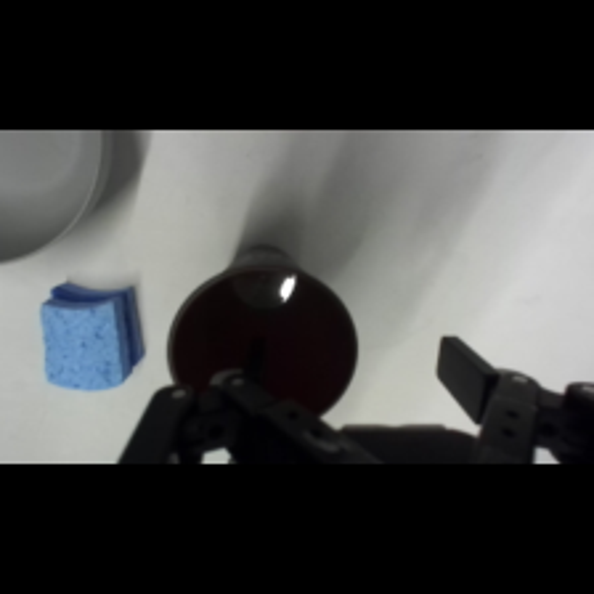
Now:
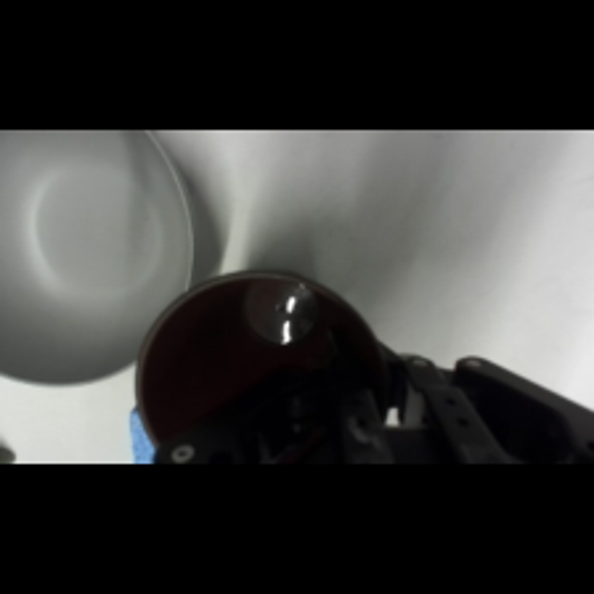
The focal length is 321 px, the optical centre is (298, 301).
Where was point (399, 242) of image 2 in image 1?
[310, 173]
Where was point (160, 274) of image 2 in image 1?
[77, 174]
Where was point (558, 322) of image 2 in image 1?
[435, 261]
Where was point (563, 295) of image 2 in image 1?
[442, 239]
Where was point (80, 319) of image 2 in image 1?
out of view
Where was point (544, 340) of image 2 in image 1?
[423, 276]
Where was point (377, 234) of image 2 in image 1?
[292, 163]
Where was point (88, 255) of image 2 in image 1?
out of view
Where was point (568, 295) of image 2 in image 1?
[446, 239]
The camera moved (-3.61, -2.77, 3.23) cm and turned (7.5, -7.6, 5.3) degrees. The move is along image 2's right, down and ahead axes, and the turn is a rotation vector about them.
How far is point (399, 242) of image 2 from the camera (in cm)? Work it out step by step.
In image 1: (310, 173)
Lens distortion: small
With the camera's turn undone = (310, 173) rotated by (-7.5, 7.6, -5.3) degrees = (342, 216)
Parallax in x = 342 - 399 = -57 px
Pixels from centre = 342 - 298 = 44 px
Depth = (focal length * move right - pixels from centre * move ahead) / parallax = (321 * (-3.61) - 44 * 3.23) / (-57) = (-1158.81 - 142.12) / (-57) = -1300.93 / (-57) = 22.8 cm
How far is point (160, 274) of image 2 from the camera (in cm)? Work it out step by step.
In image 1: (77, 174)
Lens distortion: small
With the camera's turn undone = (77, 174) rotated by (-7.5, 7.6, -5.3) degrees = (134, 245)
Parallax in y = 245 - 274 = -29 px
Pixels from centre = 245 - 301 = -56 px
Depth = (focal length * move down - pixels from centre * move ahead) / parallax = (321 * (-2.77) - (-56) * 3.23) / (-29) = (-889.17 - (-180.88)) / (-29) = -708.29 / (-29) = 24.4 cm
